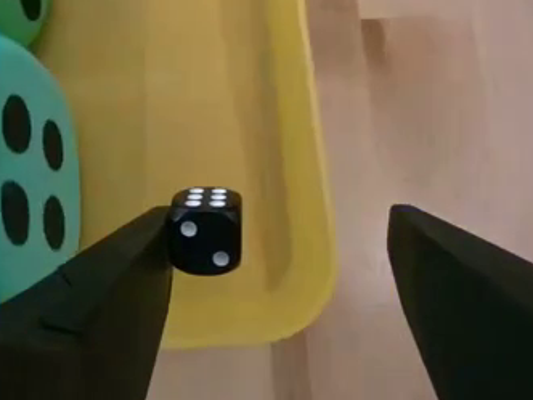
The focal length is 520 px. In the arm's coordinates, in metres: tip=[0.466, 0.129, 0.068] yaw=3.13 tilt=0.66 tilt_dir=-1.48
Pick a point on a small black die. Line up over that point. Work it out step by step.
Small black die: at (206, 230)
Spot straight below the gripper: (284, 253)
Error right in the picture ~ -0.015 m
Error up in the picture ~ -0.003 m
Picture right, in the arm's axes = (cos(yaw), sin(yaw)) = (cos(3.13), sin(3.13)) = (-1.000, 0.012)
Picture up, in the arm's axes = (-sin(yaw), cos(yaw)) = (-0.012, -1.000)
Move = error right * picture right + error up * picture up = -0.015 * (-1.000, 0.012) + (-0.003) * (-0.012, -1.000) = (0.015, 0.003) m
Target = tip + move = (0.466, 0.129) + (0.015, 0.003) = (0.481, 0.132) m
Distance to move = sqrt(0.015**2 + 0.003**2) = 0.015 m
Lined up before moving (within 0.02 m)? 0.015 < 0.02, so yes
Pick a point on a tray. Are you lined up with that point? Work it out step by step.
Tray: at (174, 48)
Spot straight below the gripper: (284, 253)
Error right in the picture ~ -0.042 m
Error up in the picture ~ 0.081 m
Picture right, in the arm's axes = (cos(yaw), sin(yaw)) = (cos(3.13), sin(3.13)) = (-1.000, 0.012)
Picture up, in the arm's axes = (-sin(yaw), cos(yaw)) = (-0.012, -1.000)
Move = error right * picture right + error up * picture up = -0.042 * (-1.000, 0.012) + 0.081 * (-0.012, -1.000) = (0.041, -0.082) m
Target = tip + move = (0.466, 0.129) + (0.041, -0.082) = (0.507, 0.047) m
Distance to move = sqrt(0.041**2 + (-0.082)**2) = 0.092 m
Lined up (within 0.02 m)? 0.092 >= 0.02, so no
